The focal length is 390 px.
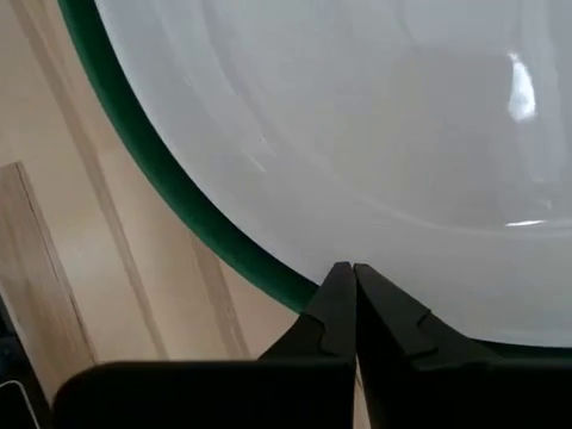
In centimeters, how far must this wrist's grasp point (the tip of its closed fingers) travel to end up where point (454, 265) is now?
3.6

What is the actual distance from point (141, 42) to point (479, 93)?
11.0 centimetres

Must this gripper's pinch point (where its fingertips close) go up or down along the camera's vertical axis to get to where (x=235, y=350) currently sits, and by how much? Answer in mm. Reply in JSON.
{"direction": "down", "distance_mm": 41}

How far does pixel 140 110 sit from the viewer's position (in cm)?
13.4

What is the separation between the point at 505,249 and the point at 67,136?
0.588 ft

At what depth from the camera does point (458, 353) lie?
2.27 inches

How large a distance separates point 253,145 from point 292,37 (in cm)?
3.7

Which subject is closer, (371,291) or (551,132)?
(371,291)

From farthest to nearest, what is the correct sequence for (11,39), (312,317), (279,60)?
(11,39)
(279,60)
(312,317)

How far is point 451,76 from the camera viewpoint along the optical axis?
11.4 centimetres

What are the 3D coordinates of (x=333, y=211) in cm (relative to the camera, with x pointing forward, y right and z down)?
(13.0, 1.6, -0.1)

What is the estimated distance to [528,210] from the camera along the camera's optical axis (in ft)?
0.373

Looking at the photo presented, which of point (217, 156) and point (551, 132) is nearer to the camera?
point (551, 132)

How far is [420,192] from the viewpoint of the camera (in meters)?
0.123

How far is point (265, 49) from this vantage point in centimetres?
12.6

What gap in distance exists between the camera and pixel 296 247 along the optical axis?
13.0 centimetres

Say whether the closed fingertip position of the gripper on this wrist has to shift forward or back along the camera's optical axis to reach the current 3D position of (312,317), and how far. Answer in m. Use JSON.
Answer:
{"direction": "back", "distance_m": 0.037}

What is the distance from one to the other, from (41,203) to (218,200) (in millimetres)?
106

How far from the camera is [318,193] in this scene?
131 millimetres

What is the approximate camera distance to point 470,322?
11.5cm

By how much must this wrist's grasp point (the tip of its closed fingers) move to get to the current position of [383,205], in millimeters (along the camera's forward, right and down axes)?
(19, 13, -22)

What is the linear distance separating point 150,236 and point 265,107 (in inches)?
3.13

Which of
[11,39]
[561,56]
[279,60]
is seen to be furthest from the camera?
[11,39]

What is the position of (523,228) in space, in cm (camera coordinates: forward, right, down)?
(11.4, 7.5, 0.4)

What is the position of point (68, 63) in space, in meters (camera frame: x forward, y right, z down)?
(0.165, -0.089, -0.062)
